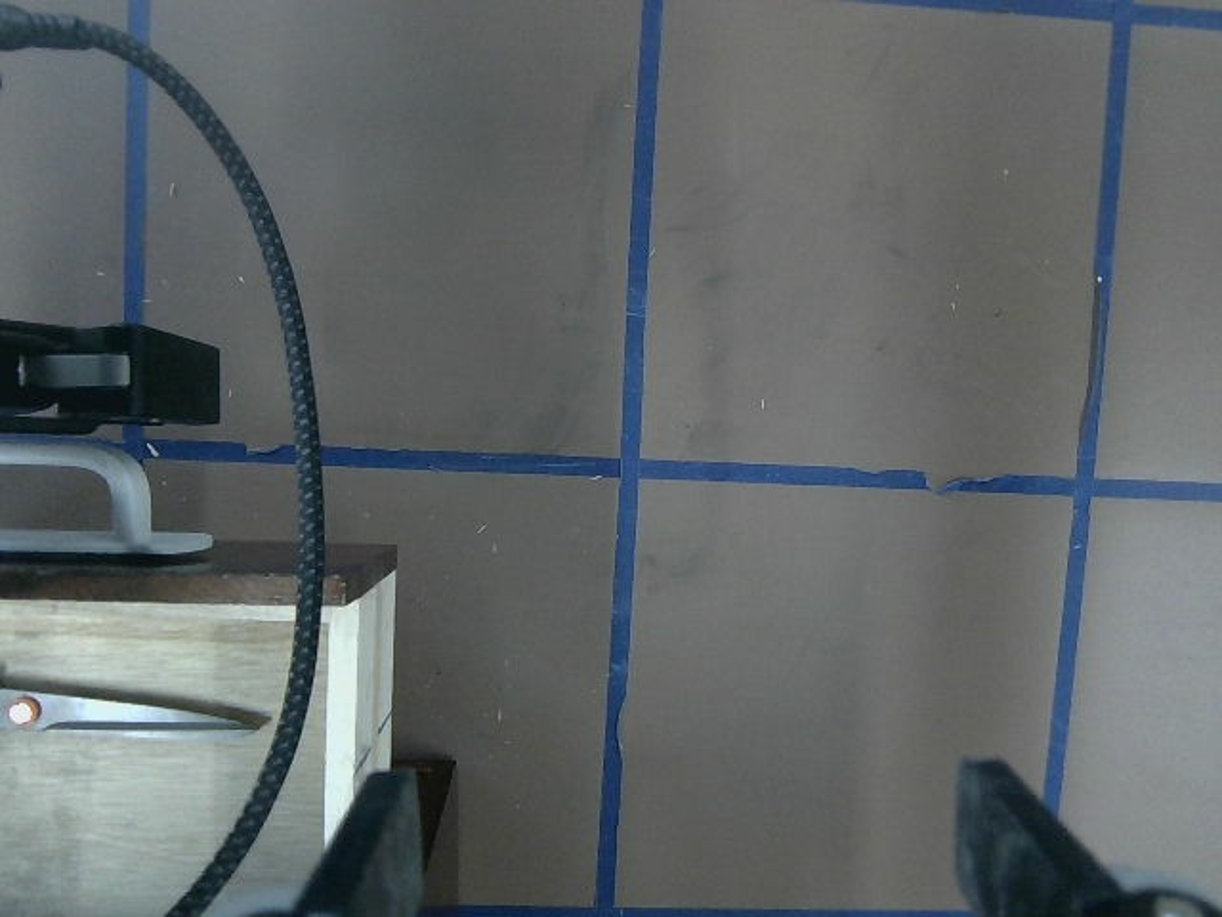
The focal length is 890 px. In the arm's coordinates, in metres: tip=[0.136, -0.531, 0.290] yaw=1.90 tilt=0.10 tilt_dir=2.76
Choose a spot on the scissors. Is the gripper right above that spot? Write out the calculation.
Scissors: at (31, 711)
Spot straight below the gripper: (608, 557)
Offset right in the picture ≈ -0.215 m
Offset up in the picture ≈ -0.032 m
Picture right, in the arm's axes = (cos(yaw), sin(yaw)) = (cos(1.90), sin(1.90)) = (-0.323, 0.946)
Picture up, in the arm's axes = (-sin(yaw), cos(yaw)) = (-0.946, -0.323)
Move = offset right * picture right + offset up * picture up = -0.215 * (-0.323, 0.946) + (-0.032) * (-0.946, -0.323) = (0.100, -0.193) m
New position = tip + move = (0.136, -0.531) + (0.100, -0.193) = (0.236, -0.724) m
Length of the move = sqrt(0.100^2 + (-0.193)^2) = 0.217 m
Lined up (within 0.02 m)? 0.217 >= 0.02, so no
